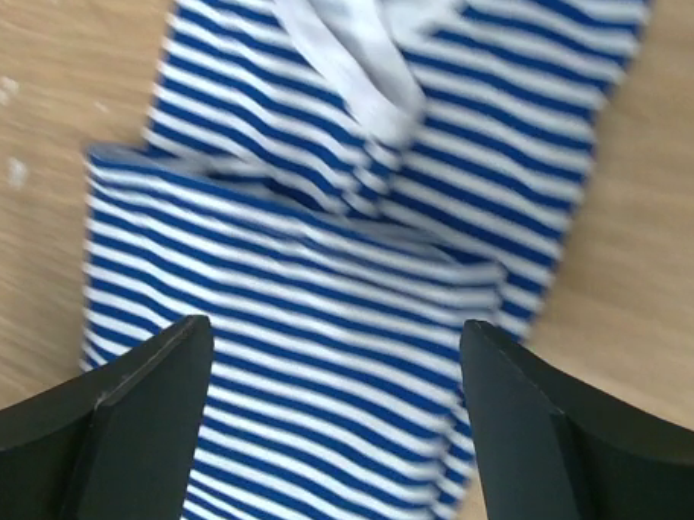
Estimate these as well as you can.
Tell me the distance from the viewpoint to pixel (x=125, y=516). Pixel (x=125, y=516) appears at a camera distance of 9.3 centimeters.
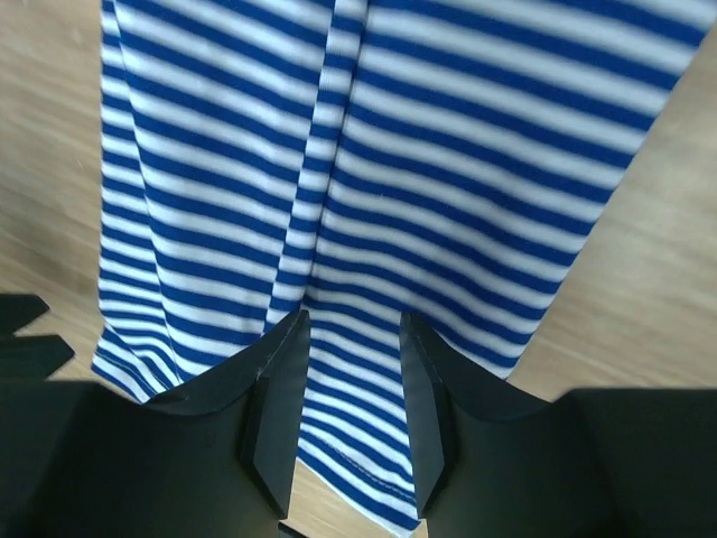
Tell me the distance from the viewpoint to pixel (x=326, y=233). Pixel (x=326, y=233) appears at a camera distance of 14.4 centimeters.
